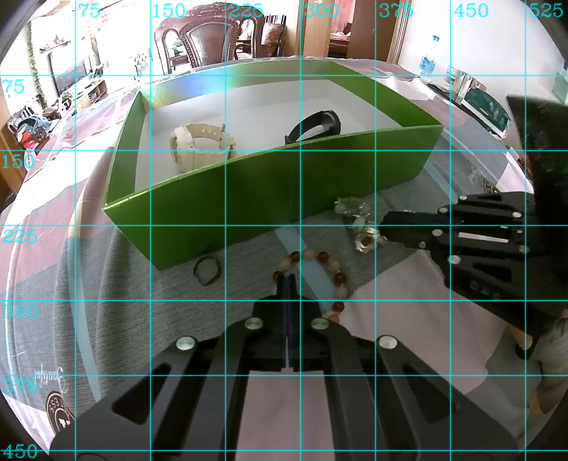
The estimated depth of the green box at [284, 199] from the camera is 138 mm.
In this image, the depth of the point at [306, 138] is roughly 230 mm.
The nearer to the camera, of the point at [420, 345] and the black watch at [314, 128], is the point at [420, 345].
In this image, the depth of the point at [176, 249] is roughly 127 mm.
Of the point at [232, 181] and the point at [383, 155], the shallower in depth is the point at [232, 181].
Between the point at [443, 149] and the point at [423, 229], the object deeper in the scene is the point at [443, 149].
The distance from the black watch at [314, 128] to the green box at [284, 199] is 148 mm.
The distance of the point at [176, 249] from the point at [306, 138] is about 179 mm.
